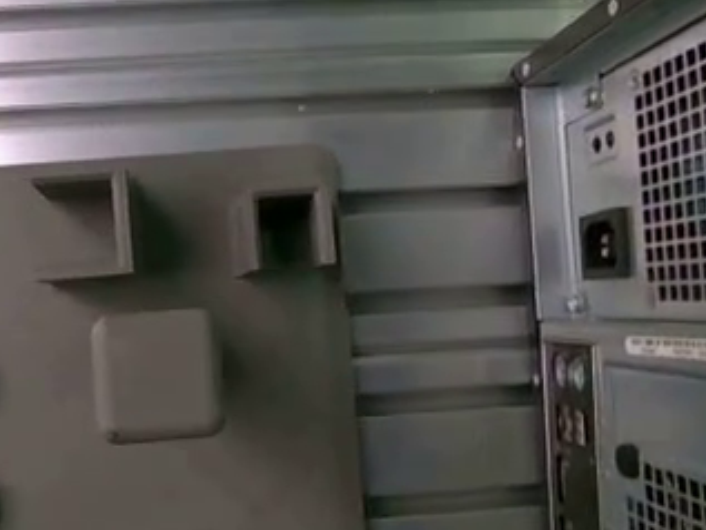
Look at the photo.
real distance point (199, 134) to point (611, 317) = 16.5 centimetres.
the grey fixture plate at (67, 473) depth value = 31.8 centimetres.
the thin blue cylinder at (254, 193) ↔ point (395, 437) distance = No thin blue cylinder in view.
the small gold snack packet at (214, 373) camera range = Not found.
